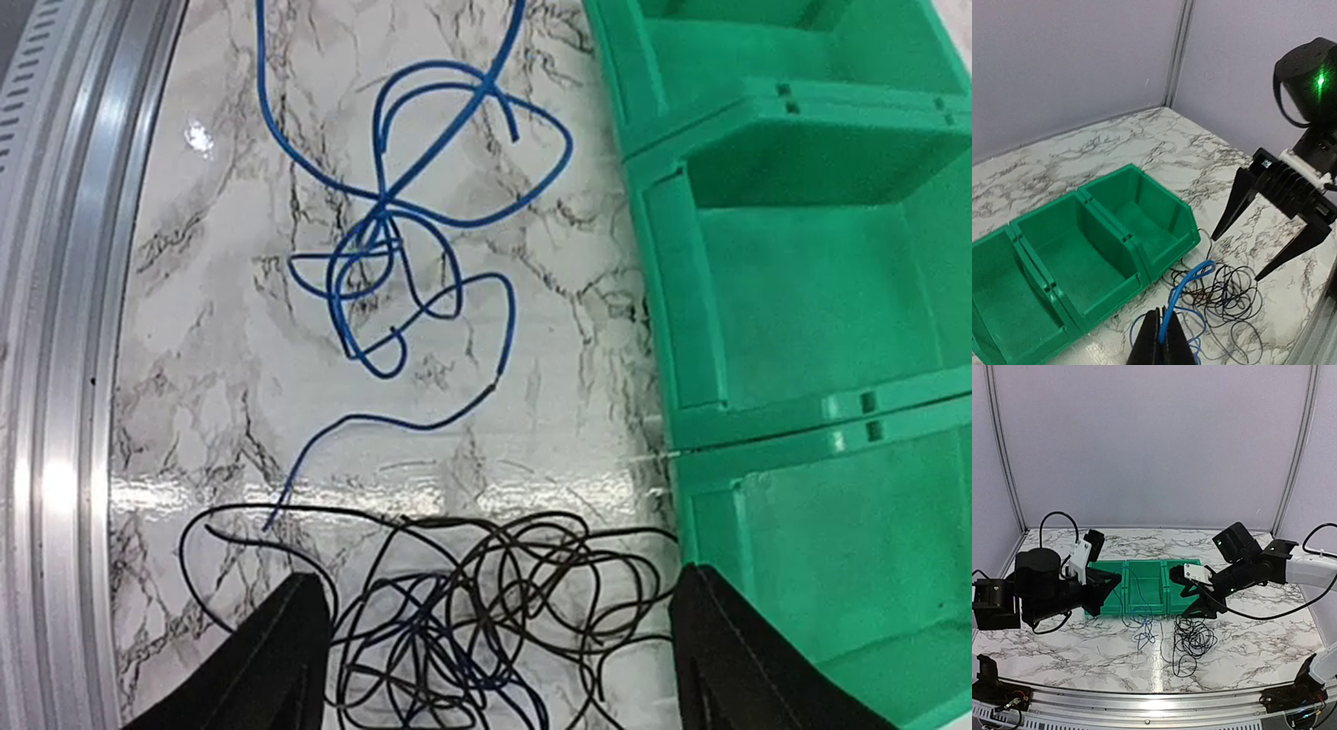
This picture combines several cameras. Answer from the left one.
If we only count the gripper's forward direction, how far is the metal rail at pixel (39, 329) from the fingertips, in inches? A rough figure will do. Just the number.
6
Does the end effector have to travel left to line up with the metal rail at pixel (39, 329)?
yes
